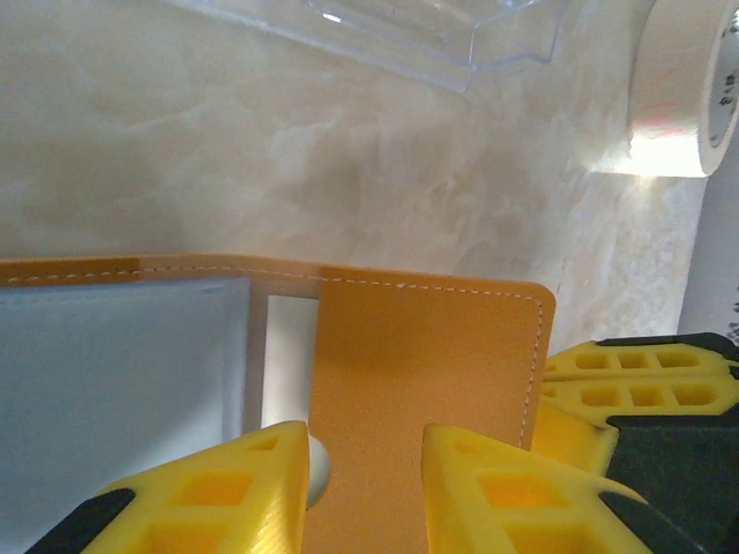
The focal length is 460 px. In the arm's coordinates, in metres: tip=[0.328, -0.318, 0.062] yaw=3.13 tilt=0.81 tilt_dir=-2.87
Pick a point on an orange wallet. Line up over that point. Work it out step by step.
Orange wallet: pixel (417, 351)
Spot straight below the gripper: (292, 402)
Gap right in the image ~ 0.022 m
Gap up in the image ~ 0.013 m
Image right, in the arm's axes = (cos(yaw), sin(yaw)) = (cos(3.13), sin(3.13)) = (-1.000, 0.012)
Image up, in the arm's axes = (-sin(yaw), cos(yaw)) = (-0.012, -1.000)
Move = gap right * image right + gap up * image up = 0.022 * (-1.000, 0.012) + 0.013 * (-0.012, -1.000) = (-0.022, -0.013) m
New position = tip + move = (0.328, -0.318) + (-0.022, -0.013) = (0.306, -0.331) m
Length of the move = sqrt((-0.022)**2 + (-0.013)**2) = 0.026 m
Lined up before moving (within 0.02 m)? 0.026 >= 0.02, so no
